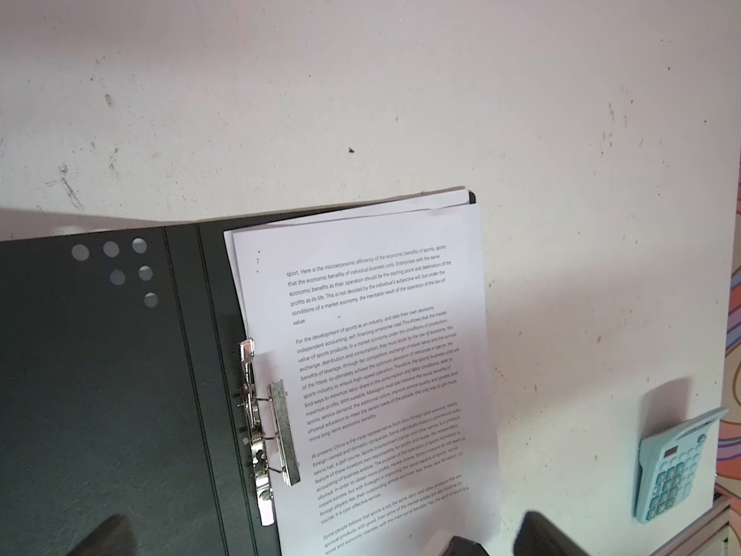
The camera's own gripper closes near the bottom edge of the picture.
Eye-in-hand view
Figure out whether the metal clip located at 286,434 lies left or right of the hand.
Left, as far as I can tell.
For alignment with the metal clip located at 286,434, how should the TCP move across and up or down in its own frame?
Move the gripper 18 mm left and 89 mm down.
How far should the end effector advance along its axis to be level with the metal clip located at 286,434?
I'd say 136 mm.
